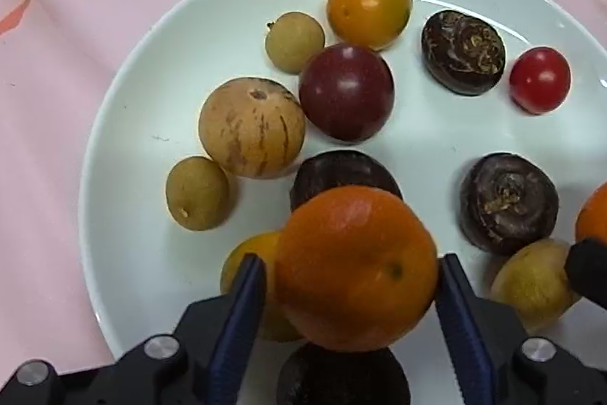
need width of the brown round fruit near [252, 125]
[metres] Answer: About 0.040 metres, judging by the image.
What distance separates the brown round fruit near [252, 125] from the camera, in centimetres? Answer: The depth is 15.7 centimetres.
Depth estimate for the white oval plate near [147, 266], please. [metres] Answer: About 0.160 metres from the camera.
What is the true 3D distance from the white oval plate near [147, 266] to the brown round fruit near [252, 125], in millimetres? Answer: I'd say 71 millimetres.
